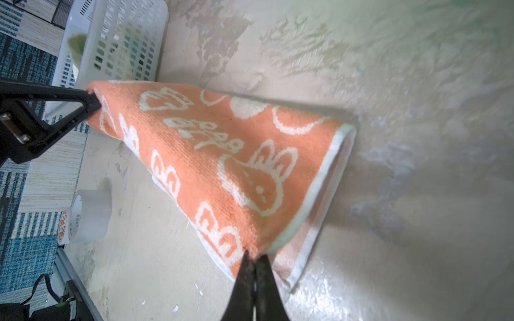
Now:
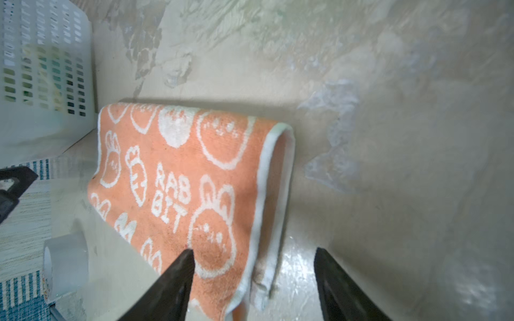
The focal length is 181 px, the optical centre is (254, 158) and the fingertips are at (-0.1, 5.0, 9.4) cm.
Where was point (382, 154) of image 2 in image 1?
[426, 220]
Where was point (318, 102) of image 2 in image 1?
[376, 157]
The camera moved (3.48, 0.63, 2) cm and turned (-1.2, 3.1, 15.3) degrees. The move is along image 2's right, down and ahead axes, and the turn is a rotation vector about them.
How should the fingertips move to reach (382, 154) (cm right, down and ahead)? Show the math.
In image 1: (426, 220)
Lens distortion: small
With the camera's turn undone = (426, 220) rotated by (1.2, -3.1, -15.3) degrees = (417, 169)
Shift in x = 417 - 382 = 35 px
Pixels from centre = 417 - 254 = 163 px
Depth = (focal length · move right - pixels from centre · move ahead) / shift = (181 · 3.48 - 163 · 2) / 35 = (629.88 - 326) / 35 = 303.88 / 35 = 8.7 cm
Right of the camera = (x - centre x) · depth / focal length = (382 - 254) · 8.7 / 181 = 6.2 cm
Down from the camera = (y - centre y) · depth / focal length = (154 - 158) · 8.7 / 181 = -0.2 cm
Offset = (right, down, depth) - fingertips = (6.2, -0.2, 8.7) - (-0.1, 5.0, 9.4) = (6.3, -5.2, -0.7) cm
Is that point where the fingertips would close? no
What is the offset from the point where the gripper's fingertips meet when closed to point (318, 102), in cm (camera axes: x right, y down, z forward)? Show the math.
In image 1: (376, 157)
Lens distortion: small
With the camera's turn undone = (376, 157) rotated by (1.2, -3.1, -15.3) degrees = (358, 123)
Shift in x = 358 - 318 = 40 px
Pixels from centre = 358 - 254 = 104 px
Depth = (focal length · move right - pixels from centre · move ahead) / shift = (181 · 3.48 - 104 · 2) / 40 = (629.88 - 208) / 40 = 421.88 / 40 = 10.5 cm
Right of the camera ≈ 3.8 cm
Down from the camera ≈ -3.0 cm
Offset = (right, down, depth) - fingertips = (3.8, -3.0, 10.5) - (-0.1, 5.0, 9.4) = (3.9, -8.0, 1.1) cm
Is that point where the fingertips would close? no
